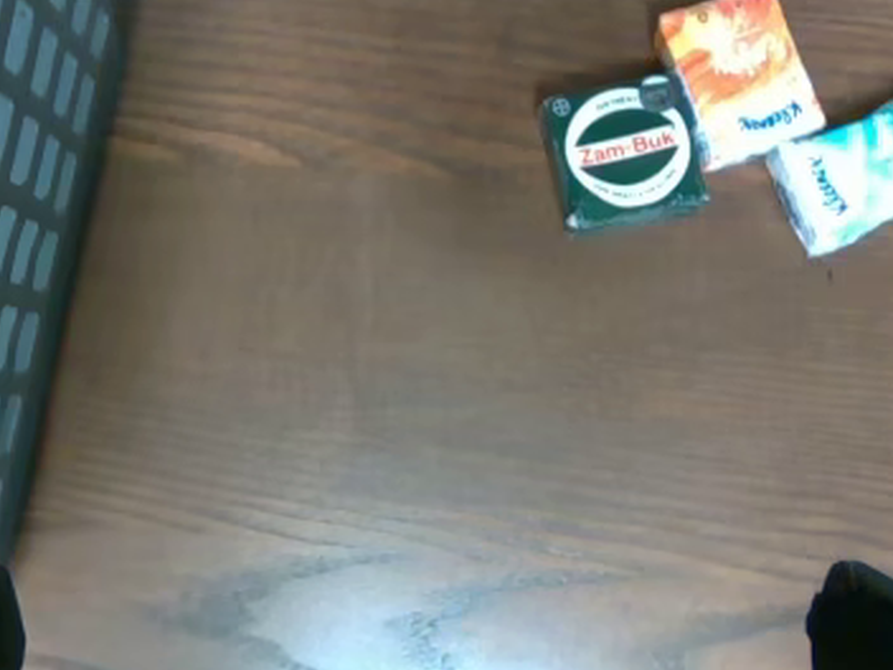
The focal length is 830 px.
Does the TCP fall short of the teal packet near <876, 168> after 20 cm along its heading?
yes
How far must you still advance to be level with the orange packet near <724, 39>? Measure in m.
0.319 m more.
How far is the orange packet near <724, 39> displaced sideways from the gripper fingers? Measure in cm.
Maybe 14.3 cm right.
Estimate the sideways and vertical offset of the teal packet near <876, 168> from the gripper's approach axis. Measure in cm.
It's 20.3 cm right and 2.5 cm down in the gripper's frame.
